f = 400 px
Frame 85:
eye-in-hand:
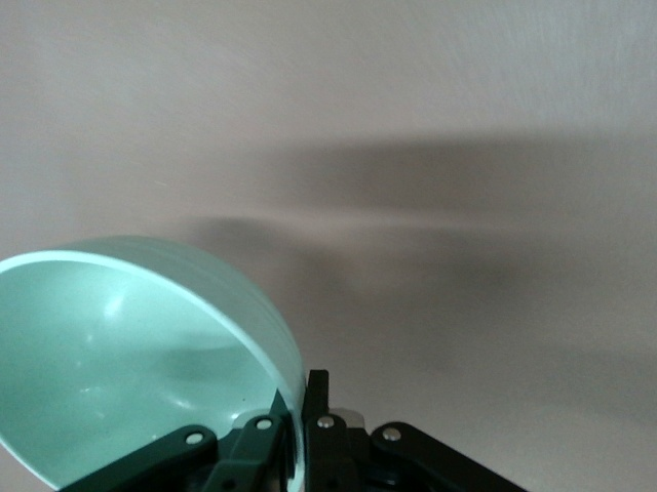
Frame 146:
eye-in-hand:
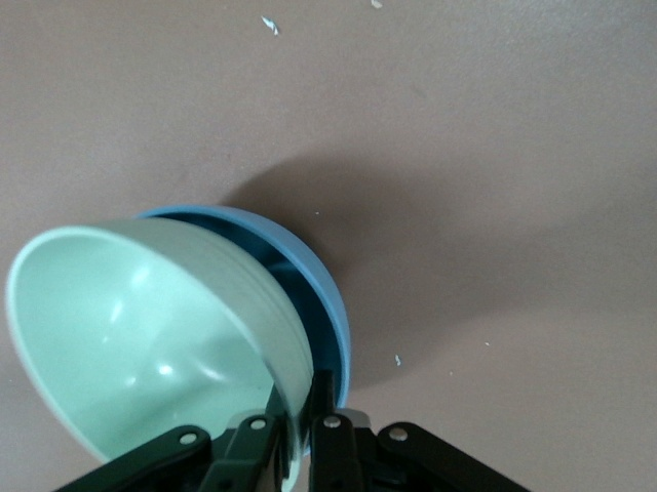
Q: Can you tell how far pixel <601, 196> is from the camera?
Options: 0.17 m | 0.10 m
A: 0.17 m
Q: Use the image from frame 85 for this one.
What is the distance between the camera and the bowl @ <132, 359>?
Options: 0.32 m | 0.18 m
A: 0.18 m
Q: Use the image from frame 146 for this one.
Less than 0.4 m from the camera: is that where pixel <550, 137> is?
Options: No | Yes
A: Yes
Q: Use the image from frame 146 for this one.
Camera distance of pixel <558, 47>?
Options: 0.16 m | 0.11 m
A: 0.16 m
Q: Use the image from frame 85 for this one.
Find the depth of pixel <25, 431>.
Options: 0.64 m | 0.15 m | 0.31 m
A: 0.15 m
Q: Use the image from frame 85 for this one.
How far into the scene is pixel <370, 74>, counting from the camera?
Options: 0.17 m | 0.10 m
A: 0.17 m
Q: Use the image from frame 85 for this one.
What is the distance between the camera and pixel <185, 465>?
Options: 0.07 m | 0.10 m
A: 0.10 m
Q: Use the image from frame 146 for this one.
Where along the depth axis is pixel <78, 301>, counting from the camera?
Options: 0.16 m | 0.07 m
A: 0.16 m
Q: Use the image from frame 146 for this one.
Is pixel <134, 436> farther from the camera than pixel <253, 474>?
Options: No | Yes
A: Yes
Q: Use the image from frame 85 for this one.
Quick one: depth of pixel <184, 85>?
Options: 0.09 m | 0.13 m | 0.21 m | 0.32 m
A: 0.21 m
